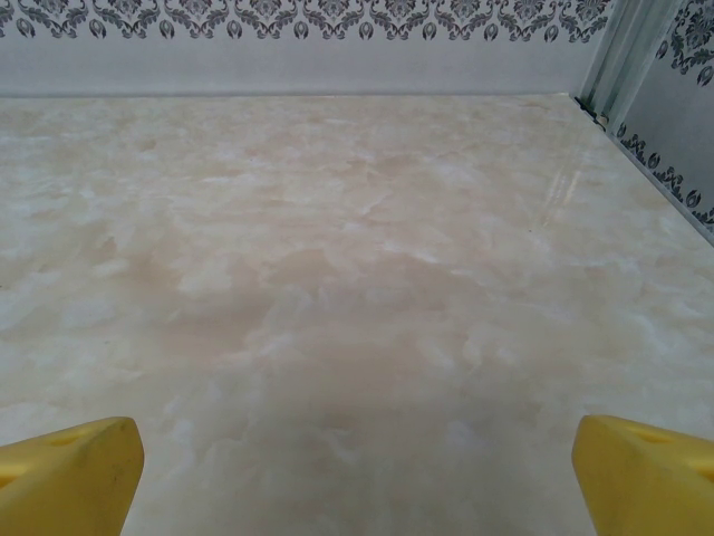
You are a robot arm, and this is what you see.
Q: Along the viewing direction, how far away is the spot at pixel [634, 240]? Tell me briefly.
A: About 27.2 cm from the camera.
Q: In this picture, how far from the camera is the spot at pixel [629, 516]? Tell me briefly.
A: Estimated at 7.7 cm.
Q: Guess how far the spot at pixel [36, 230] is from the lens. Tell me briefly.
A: 25.9 cm, roughly.
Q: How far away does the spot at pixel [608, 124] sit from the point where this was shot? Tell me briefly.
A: Looks like 45.1 cm.
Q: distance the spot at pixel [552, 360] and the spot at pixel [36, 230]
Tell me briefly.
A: I get 29.6 cm.
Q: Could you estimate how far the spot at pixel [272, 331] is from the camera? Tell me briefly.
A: Close to 21.4 cm.
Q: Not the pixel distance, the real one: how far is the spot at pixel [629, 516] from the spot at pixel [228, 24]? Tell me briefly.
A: It comes to 44.1 cm.
